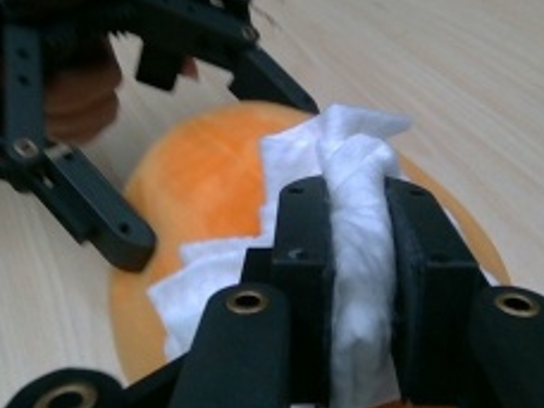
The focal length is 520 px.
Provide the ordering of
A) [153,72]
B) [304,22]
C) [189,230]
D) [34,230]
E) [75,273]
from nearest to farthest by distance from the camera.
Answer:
[189,230], [153,72], [75,273], [34,230], [304,22]

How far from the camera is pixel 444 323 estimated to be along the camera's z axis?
0.238ft

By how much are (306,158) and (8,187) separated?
0.788 ft

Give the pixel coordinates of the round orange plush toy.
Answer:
(204,182)

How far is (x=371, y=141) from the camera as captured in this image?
12.4 cm

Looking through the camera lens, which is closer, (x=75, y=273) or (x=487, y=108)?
(x=75, y=273)

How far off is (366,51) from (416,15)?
6.3cm

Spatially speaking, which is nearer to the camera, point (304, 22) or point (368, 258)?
point (368, 258)

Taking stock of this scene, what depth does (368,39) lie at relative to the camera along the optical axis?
0.371 metres

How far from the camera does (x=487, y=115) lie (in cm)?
30.3

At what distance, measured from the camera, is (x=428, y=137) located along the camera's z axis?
0.970 feet

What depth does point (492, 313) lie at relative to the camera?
0.064m

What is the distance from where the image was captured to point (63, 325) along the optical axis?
0.237m

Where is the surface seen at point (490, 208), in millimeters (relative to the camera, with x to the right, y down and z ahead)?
(110, 2, 256)

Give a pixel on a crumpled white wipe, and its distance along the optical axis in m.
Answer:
(356, 208), 0.093 m

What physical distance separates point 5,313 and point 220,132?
0.535 feet

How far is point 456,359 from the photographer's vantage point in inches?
2.89

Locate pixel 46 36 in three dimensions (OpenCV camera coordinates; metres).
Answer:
(-0.074, -0.055, 0.172)
